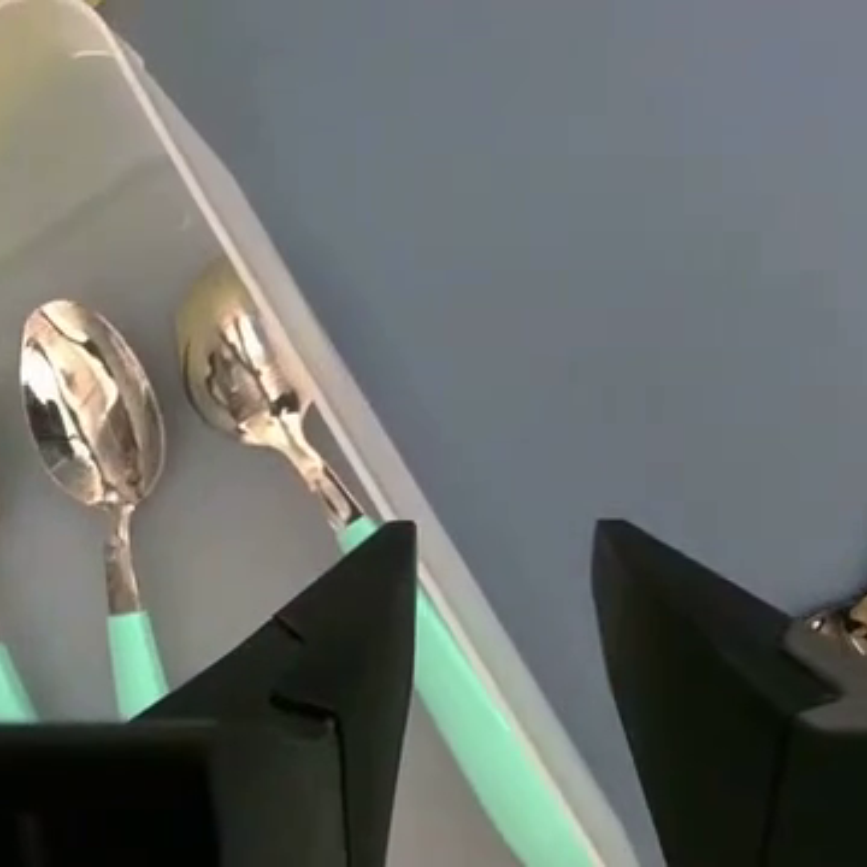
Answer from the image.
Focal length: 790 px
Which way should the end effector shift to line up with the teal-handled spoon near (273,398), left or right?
left
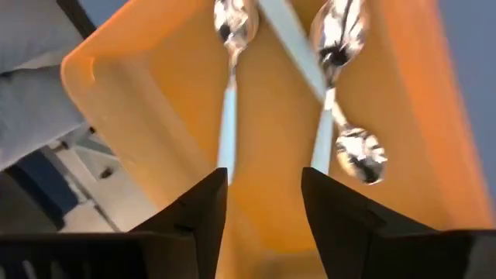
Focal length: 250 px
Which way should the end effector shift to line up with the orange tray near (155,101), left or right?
left
